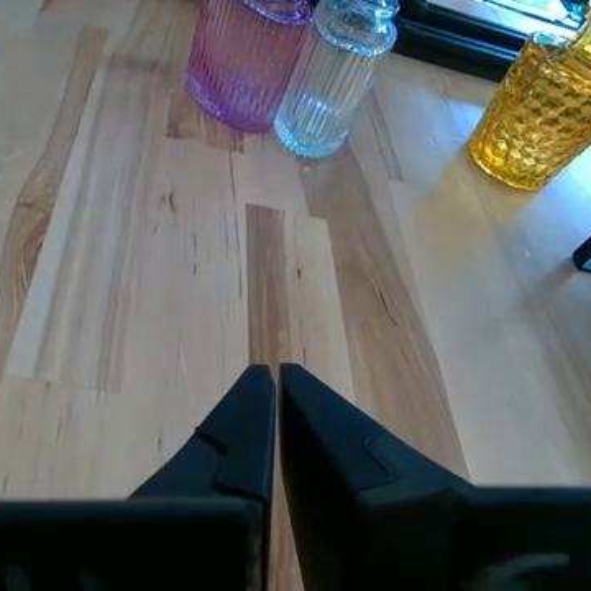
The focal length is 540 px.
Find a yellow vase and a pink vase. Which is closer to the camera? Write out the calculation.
Yellow vase: at (567, 92), depth ~ 30.6 cm
Pink vase: at (250, 30), depth ~ 27.3 cm
Comparison: 27.3 < 30.6
Answer: pink vase
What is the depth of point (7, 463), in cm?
16.4
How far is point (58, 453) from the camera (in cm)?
17.0
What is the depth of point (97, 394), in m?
0.18
